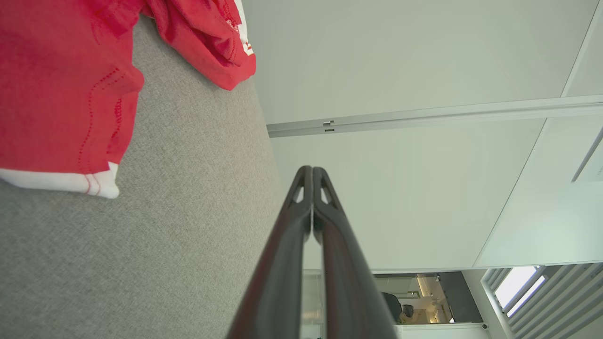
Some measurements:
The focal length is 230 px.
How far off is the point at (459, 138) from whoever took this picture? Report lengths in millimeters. 777 millimeters
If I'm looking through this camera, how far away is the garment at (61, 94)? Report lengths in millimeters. 100 millimeters
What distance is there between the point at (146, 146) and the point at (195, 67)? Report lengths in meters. 0.081 meters
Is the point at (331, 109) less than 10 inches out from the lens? nope
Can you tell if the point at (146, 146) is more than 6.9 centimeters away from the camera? yep
